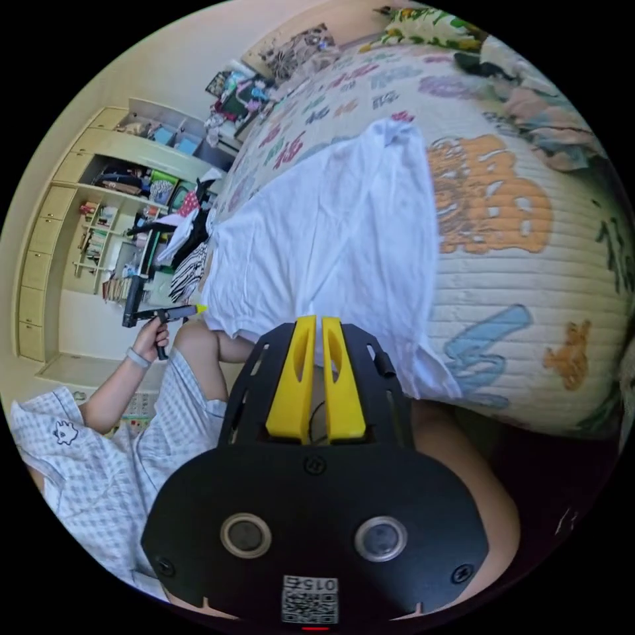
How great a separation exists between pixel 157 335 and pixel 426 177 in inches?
22.79

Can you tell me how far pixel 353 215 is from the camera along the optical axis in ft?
0.599

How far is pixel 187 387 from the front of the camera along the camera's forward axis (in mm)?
356

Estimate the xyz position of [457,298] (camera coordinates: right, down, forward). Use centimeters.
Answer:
(10.4, -1.9, 11.8)

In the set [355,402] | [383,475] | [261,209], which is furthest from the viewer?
[261,209]

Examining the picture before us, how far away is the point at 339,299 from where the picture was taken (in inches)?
7.18

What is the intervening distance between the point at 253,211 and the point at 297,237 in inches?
7.89

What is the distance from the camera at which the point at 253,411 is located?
6.4 centimetres

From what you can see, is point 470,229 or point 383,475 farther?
point 470,229

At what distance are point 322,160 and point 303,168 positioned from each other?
4.3 centimetres

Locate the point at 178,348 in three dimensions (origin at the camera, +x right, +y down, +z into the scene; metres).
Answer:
(-0.371, 0.067, 0.405)

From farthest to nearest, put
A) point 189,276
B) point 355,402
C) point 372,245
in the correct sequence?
point 189,276
point 372,245
point 355,402

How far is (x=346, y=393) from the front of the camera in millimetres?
71

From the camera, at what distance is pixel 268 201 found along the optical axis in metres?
0.314

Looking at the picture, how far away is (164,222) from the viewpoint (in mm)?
863

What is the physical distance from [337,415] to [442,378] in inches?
4.08

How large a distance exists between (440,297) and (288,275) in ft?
0.601

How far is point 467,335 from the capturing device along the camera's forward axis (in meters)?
0.112

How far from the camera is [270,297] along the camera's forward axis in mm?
267

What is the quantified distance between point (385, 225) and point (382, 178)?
0.067 metres

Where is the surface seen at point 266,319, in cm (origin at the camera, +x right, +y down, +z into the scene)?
(-8.3, -0.5, 28.2)

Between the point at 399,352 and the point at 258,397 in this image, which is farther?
the point at 399,352

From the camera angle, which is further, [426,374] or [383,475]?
[426,374]
